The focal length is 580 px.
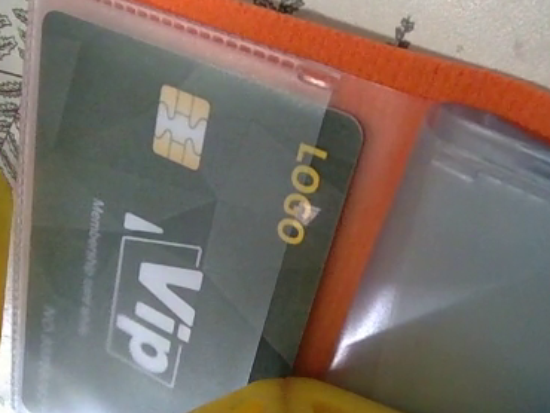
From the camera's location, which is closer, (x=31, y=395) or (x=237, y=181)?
(x=237, y=181)

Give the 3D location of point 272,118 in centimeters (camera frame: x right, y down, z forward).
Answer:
(0.0, -1.2, 7.9)

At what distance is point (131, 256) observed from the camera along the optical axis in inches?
3.86

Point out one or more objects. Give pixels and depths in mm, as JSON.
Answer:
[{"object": "dark card", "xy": [171, 232], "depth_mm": 93}, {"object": "open card holder", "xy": [246, 17], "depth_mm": 79}]

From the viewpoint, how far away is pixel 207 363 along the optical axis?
98 mm

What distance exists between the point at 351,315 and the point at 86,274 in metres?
0.049

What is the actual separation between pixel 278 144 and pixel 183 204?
0.77 inches

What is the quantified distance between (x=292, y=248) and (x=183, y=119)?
2.5 cm

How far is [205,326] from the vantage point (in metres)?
0.096

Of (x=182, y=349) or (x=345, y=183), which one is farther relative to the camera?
(x=182, y=349)

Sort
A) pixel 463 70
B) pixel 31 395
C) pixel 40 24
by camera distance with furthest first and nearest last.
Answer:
pixel 31 395
pixel 40 24
pixel 463 70

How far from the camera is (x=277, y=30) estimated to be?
0.077m

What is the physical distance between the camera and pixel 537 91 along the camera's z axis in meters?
0.066

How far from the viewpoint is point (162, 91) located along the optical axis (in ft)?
0.279

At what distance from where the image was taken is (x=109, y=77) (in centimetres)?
8.8

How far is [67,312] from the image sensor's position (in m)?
0.109

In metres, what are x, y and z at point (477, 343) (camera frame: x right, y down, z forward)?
(0.026, 0.018, 0.075)
